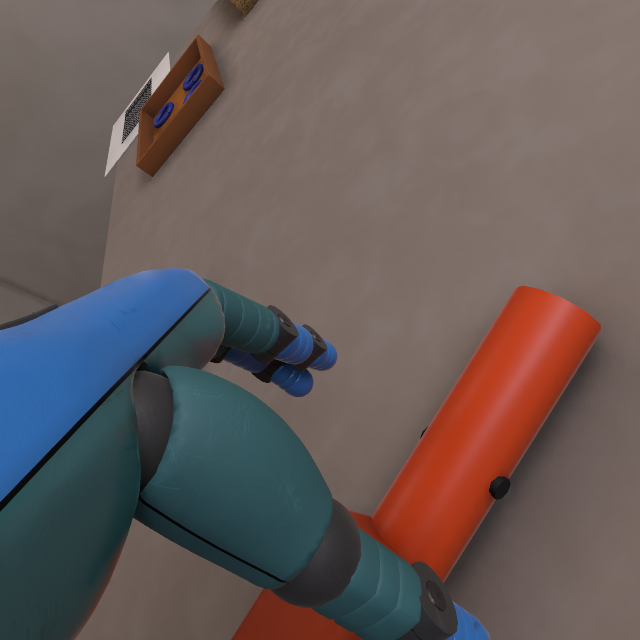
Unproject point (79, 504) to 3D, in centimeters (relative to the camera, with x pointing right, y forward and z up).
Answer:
(-3.1, 6.1, -2.4)

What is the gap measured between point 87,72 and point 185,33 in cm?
44.7

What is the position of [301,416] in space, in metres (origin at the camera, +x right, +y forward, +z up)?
(-0.013, 0.328, -0.066)

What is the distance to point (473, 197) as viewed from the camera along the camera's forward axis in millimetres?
308

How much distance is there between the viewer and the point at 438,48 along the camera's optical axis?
0.409m

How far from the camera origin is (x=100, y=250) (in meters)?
2.590

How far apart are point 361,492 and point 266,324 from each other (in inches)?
5.87

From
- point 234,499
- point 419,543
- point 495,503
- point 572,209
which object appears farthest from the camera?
point 572,209

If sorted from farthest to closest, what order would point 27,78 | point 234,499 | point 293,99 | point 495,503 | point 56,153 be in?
point 56,153
point 27,78
point 293,99
point 495,503
point 234,499

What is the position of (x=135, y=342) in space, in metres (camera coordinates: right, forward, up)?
(-0.034, 0.088, -0.004)

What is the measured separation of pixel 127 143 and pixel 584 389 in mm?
1148

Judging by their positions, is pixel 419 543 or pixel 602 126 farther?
pixel 602 126

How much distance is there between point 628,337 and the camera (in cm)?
21.0

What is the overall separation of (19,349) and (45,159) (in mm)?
2587

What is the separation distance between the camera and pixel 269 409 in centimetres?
9.6

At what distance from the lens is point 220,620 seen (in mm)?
298

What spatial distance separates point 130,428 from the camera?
2.90 inches

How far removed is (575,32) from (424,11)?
189 millimetres

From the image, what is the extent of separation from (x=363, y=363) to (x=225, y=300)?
178mm

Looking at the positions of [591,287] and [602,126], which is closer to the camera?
[591,287]

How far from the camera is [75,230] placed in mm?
2481

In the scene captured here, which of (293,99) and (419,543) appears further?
(293,99)

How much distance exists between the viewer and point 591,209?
0.814 ft
